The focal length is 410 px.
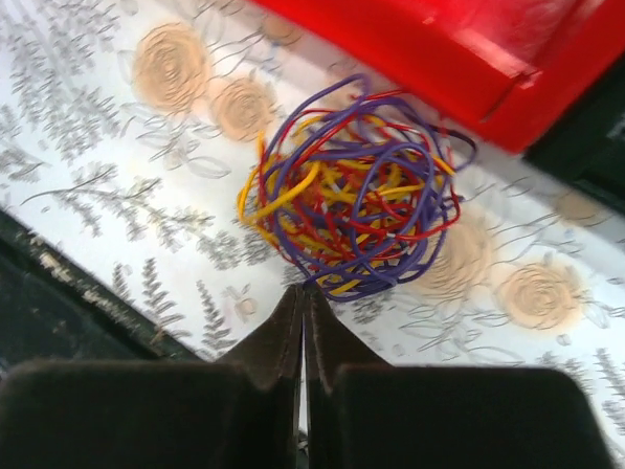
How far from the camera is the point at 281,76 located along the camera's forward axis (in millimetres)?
179

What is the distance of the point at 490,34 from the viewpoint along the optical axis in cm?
15.4

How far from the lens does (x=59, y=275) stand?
23.4cm

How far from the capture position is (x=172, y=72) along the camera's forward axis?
0.625 feet

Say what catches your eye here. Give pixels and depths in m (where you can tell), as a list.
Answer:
- red bin (444, 39): 0.121 m
- cables (355, 206)

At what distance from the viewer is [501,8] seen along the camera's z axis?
6.01 inches

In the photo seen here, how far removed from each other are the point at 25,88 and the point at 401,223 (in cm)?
20.6

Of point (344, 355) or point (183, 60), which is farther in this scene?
point (183, 60)

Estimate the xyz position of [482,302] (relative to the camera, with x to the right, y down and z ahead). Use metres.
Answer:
(0.070, 0.028, 0.170)

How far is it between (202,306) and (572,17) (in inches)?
7.15

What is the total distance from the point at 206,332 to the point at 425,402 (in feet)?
0.61

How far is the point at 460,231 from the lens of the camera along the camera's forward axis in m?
0.17

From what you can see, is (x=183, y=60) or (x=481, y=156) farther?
(x=183, y=60)

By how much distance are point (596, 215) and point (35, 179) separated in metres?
0.26

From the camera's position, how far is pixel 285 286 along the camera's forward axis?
190 millimetres

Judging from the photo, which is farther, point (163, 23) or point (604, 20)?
point (163, 23)

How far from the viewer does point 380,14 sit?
127mm

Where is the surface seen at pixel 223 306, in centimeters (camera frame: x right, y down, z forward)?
(-4.3, 3.5, 19.9)
